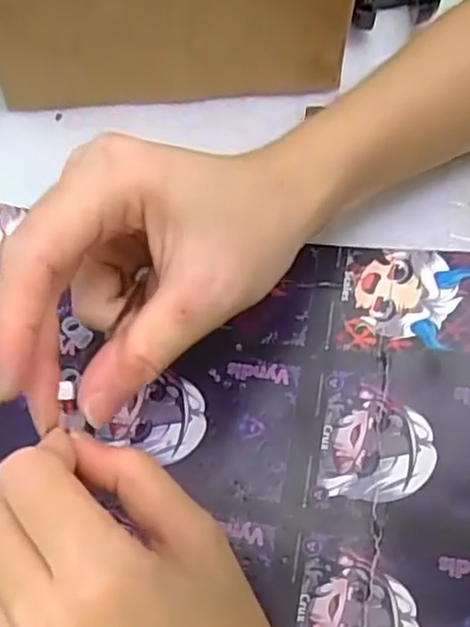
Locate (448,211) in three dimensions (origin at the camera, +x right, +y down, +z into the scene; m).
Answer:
(0.097, -0.044, 0.308)

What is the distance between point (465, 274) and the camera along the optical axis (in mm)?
271

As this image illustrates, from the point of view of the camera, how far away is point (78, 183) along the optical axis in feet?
0.616

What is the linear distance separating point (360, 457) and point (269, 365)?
0.053 meters

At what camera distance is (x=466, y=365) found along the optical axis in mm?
256

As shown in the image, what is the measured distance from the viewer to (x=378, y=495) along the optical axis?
0.239 m

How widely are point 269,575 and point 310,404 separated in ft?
0.229

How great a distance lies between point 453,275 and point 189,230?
0.126 meters

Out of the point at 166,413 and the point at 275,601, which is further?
the point at 166,413

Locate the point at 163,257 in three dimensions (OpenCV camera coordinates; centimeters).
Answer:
(-2.1, -1.5, 20.2)

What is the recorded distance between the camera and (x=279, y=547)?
234 mm

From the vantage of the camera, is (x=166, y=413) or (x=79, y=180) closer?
(x=79, y=180)

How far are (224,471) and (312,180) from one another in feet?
0.367

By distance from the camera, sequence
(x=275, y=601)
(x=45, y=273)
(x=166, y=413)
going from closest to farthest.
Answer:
(x=45, y=273) < (x=275, y=601) < (x=166, y=413)

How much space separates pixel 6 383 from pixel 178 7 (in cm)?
20.1

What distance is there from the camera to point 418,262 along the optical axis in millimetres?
277

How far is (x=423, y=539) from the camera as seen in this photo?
0.229 meters

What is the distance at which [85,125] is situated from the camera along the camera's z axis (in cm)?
34.9

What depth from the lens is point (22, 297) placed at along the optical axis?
7.08 inches

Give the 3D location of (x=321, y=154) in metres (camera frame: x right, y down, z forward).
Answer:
(0.029, -0.051, 0.234)

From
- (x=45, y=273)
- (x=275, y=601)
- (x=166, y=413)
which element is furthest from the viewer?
(x=166, y=413)

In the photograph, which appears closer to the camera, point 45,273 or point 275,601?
point 45,273

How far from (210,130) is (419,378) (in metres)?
0.175
